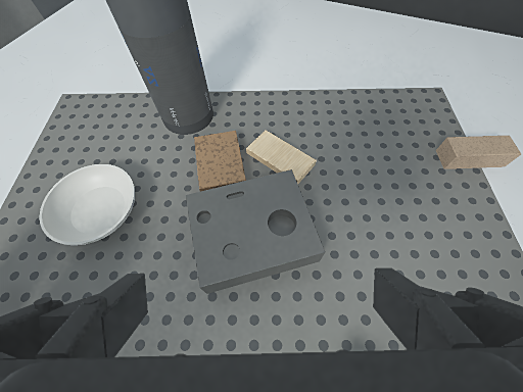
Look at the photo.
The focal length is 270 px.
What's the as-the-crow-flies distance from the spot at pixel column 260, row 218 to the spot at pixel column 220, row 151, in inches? 4 inches.
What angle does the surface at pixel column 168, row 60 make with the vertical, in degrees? 0 deg.
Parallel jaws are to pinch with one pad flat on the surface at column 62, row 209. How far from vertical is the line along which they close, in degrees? 37 deg.
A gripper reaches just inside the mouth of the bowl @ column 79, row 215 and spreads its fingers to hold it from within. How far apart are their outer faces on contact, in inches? 3 inches.
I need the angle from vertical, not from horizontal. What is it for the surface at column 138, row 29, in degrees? 0 deg.
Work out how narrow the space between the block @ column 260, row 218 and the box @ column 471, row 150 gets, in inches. 7 inches.
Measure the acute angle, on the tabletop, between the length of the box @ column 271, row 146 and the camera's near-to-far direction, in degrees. 48 deg.
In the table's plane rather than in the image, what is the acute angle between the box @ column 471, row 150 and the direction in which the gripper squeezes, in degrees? 0 deg.
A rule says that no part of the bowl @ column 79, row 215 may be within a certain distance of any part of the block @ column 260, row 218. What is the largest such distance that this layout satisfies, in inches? 2 inches.
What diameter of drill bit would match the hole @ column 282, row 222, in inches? 1 inch.
